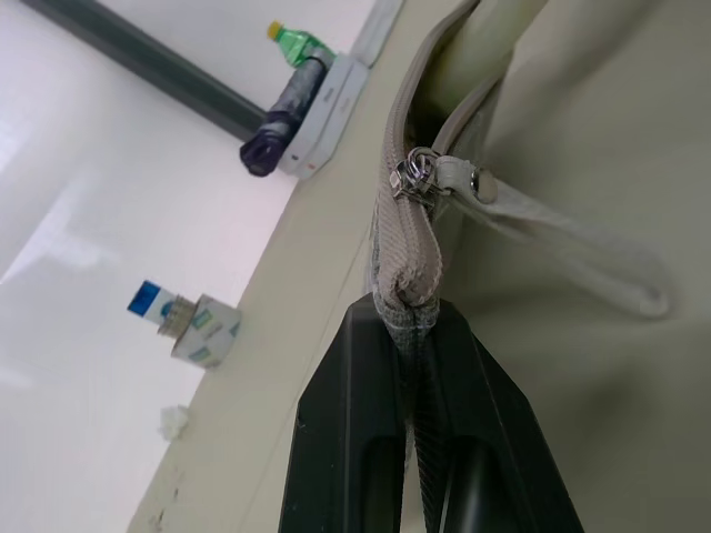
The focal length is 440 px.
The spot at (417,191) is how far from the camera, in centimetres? 8.6 cm.
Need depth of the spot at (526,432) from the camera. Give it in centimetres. 6.3 cm.
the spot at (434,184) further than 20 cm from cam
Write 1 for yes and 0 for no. 0
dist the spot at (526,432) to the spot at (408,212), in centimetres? 4.2 cm.
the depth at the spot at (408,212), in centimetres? 8.2 cm.
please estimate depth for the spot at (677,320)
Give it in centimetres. 10.0 cm.
